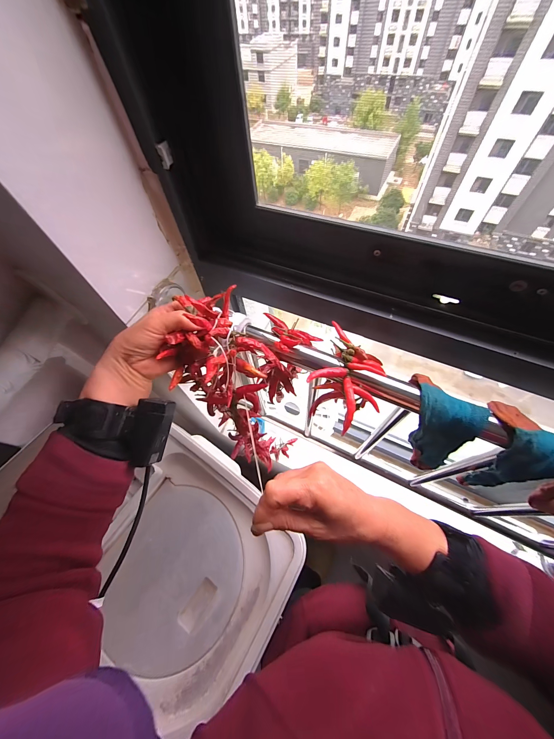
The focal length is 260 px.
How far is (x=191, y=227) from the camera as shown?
1.177 feet

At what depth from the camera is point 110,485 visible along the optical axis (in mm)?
257

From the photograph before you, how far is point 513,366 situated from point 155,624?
62.4 centimetres

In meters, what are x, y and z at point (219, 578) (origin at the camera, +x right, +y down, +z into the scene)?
(-0.096, 0.350, 0.432)

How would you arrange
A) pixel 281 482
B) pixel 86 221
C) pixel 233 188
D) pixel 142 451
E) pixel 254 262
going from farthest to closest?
pixel 254 262 → pixel 233 188 → pixel 86 221 → pixel 142 451 → pixel 281 482

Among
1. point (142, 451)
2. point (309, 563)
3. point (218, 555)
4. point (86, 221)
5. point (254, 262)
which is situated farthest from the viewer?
point (309, 563)

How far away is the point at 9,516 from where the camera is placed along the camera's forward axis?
0.726 feet

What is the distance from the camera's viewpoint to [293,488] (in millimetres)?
226

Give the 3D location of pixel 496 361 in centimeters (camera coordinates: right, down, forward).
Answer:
(26.5, -0.9, 31.0)

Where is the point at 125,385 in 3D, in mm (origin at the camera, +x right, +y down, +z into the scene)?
(-161, 17, 274)

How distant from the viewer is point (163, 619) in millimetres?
407

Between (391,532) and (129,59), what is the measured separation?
48.4cm

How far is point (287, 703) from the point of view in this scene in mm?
182

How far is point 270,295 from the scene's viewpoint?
0.452m

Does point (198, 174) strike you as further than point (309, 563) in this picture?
No

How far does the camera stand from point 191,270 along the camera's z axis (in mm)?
419

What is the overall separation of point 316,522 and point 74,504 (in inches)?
8.86

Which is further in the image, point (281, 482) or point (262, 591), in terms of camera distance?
point (262, 591)

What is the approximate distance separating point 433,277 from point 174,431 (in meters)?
0.498

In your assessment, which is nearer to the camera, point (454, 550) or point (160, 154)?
point (454, 550)

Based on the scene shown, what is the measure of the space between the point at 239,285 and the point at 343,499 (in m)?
0.357

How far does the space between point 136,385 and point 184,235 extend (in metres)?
0.225

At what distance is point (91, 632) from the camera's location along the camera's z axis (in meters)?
0.220
